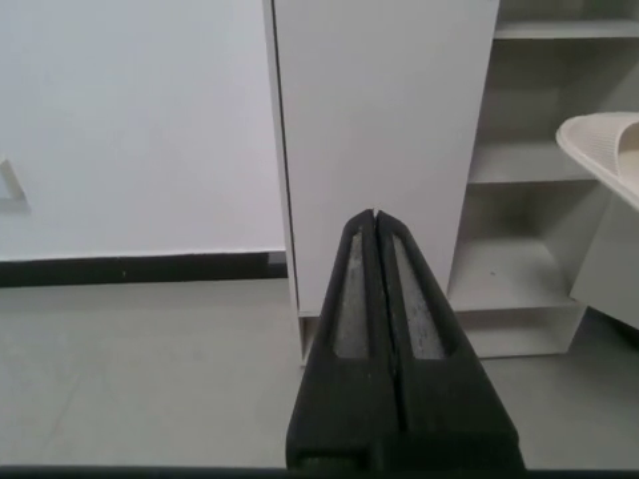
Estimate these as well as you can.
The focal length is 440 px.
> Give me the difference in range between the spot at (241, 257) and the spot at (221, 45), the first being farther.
210 millimeters.
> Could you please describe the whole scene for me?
A closed black gripper points forward into a room with a pale grey floor and a white wall edged by a dark baseboard. Beyond it stands a light-coloured cabinet with a plain door and open, empty-looking shelves on its right side. Part of a cream-coloured object with a curved rim comes into view at the right edge.
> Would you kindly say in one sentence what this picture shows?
It shows a black two-fingered gripper in front of a pale cabinet with open shelves, standing by a white wall.
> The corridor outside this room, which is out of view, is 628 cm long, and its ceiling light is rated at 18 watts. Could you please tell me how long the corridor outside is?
It is 628 cm long.
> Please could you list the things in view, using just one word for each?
Gripper, cabinet, shelves, wall, baseboard, floor
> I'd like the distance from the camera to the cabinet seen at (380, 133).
519 millimeters.
